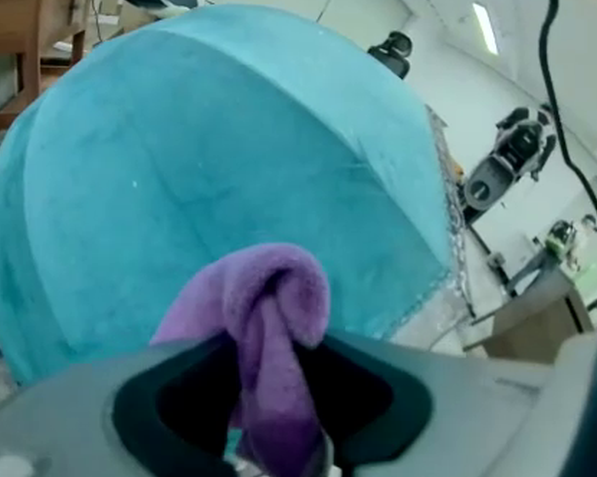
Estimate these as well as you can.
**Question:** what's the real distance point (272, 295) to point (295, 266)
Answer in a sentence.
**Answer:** Taking depth into account, point (272, 295) and point (295, 266) are 1.7 centimeters apart.

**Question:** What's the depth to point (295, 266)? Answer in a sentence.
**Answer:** The image puts point (295, 266) at a depth of 9.1 centimeters.

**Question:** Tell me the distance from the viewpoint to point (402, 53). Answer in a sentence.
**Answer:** The camera is separated from point (402, 53) by 129.5 centimeters.

